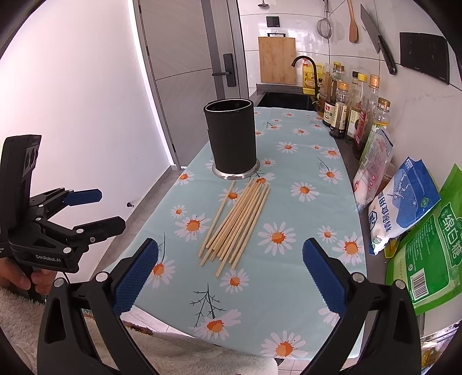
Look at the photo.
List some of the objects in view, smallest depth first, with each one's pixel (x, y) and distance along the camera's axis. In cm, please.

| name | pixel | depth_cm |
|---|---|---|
| black cylindrical container | [230, 122] | 32.6 |
| glass sauce bottle | [353, 121] | 42.0 |
| glass sauce bottle | [337, 127] | 49.2 |
| wooden cutting board | [277, 54] | 90.7 |
| black sink | [290, 101] | 105.8 |

